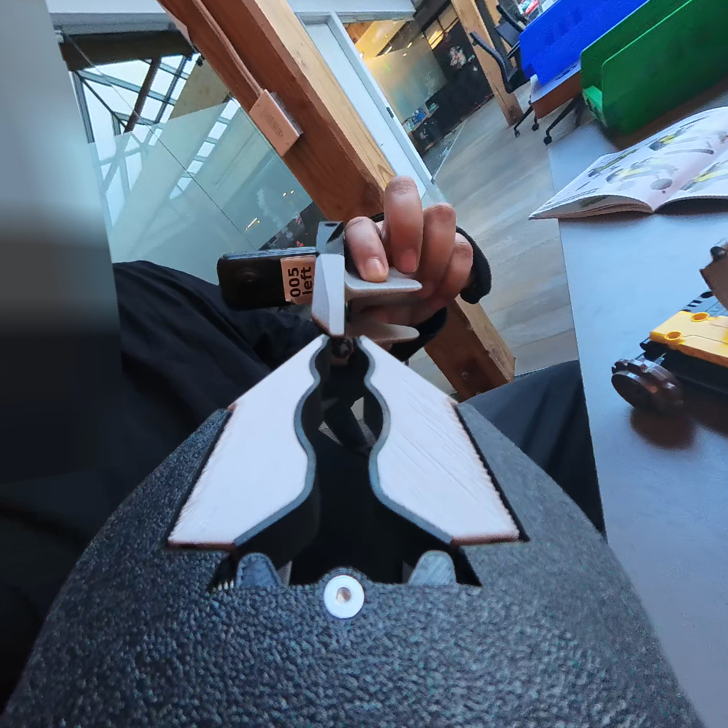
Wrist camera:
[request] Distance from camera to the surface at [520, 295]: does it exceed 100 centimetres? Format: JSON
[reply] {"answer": true}
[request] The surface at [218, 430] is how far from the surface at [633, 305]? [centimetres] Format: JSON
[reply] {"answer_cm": 33.2}
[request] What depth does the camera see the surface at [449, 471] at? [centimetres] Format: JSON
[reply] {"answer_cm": 7.7}
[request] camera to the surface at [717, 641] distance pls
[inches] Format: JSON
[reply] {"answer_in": 5.5}
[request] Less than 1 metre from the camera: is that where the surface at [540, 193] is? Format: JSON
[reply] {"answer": false}
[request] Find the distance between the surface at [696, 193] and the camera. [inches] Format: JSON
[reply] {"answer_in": 12.7}
